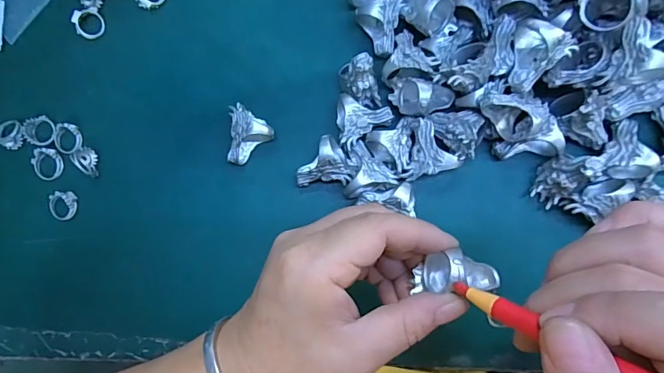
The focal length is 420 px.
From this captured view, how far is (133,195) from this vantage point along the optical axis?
0.979 ft

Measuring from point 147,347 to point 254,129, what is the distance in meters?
0.176

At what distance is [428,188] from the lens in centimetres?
29.4

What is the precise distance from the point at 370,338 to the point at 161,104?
222 mm

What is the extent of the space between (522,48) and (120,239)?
297mm

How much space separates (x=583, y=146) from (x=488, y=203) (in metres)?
0.066

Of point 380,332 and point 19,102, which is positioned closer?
point 380,332

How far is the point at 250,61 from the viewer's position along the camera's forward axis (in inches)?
12.05

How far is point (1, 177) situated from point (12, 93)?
2.54 inches

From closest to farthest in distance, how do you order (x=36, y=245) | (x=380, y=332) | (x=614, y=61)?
(x=380, y=332)
(x=614, y=61)
(x=36, y=245)

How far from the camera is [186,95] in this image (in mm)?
299

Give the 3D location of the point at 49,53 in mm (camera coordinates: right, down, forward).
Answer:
(-215, -101, 303)

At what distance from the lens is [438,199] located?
29.3cm

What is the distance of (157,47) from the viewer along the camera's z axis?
30.3 cm

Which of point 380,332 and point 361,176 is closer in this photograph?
point 380,332

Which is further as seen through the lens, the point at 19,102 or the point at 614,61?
the point at 19,102

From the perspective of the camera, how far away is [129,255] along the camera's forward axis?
297mm

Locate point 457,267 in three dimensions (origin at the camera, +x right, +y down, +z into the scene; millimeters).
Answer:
(54, 36, 191)

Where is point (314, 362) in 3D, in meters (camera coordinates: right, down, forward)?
(-0.008, 0.075, 0.175)

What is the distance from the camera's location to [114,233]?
298mm

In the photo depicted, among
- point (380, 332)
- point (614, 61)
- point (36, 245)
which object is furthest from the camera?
point (36, 245)

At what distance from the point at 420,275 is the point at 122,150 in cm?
22.8

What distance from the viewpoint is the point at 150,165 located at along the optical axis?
29.7 centimetres
